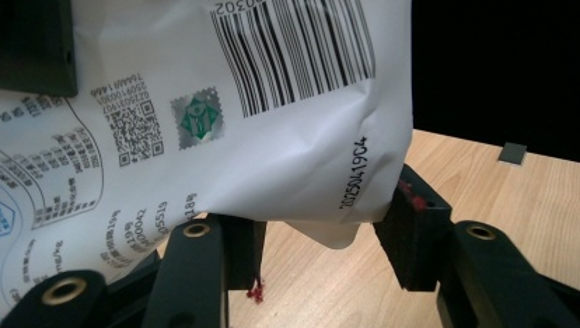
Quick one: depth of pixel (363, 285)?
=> 20.9 centimeters.
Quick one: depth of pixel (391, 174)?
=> 7.0 centimeters.
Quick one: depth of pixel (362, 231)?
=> 25.3 centimeters.
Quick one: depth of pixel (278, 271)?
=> 22.7 centimeters.
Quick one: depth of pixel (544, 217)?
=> 24.5 centimeters.
